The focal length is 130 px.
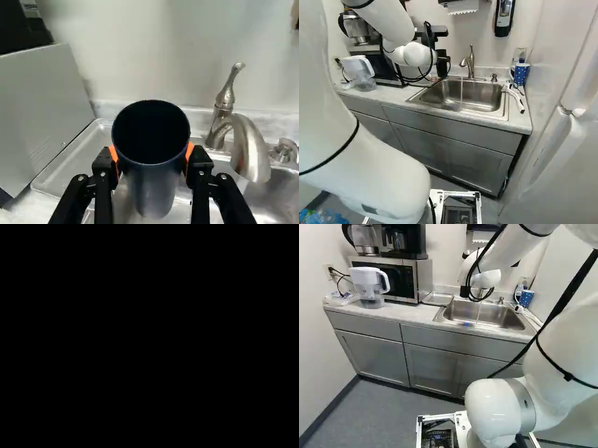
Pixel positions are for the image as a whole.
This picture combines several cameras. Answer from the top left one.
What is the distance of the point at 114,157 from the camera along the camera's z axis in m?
0.129

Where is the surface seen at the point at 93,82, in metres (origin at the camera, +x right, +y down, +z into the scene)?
(-0.236, -0.125, 0.558)

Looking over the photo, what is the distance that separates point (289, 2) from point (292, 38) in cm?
8.5

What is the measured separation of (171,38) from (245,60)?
22.5 cm

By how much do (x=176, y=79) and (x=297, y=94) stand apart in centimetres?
37.5

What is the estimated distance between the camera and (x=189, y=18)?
365 millimetres

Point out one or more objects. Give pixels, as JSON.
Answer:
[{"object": "dark cup", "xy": [156, 185]}]

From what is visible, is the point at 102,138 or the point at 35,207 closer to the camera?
the point at 35,207

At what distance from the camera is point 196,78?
442 millimetres

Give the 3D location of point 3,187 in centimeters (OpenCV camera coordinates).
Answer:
(-32.3, 16.6, 27.5)

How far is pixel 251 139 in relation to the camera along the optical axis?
0.630ft

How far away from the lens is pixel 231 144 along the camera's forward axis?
434 millimetres

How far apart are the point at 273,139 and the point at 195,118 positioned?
0.275m

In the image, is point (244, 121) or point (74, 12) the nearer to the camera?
point (244, 121)

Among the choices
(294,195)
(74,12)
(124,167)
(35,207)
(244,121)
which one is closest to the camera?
(124,167)

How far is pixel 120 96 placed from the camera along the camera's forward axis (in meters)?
0.561

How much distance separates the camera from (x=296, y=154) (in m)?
0.307

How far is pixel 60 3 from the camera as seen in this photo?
16.94 inches
